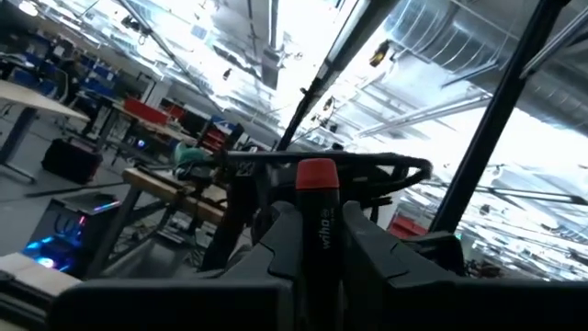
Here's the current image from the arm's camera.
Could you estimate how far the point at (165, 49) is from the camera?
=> 4731 millimeters
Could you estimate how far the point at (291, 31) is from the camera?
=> 3769 millimeters
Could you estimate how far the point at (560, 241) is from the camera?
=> 4133 millimeters
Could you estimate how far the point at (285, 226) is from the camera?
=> 85 millimeters
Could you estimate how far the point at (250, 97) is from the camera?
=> 4866 millimeters
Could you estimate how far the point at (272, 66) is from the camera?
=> 4413 millimeters
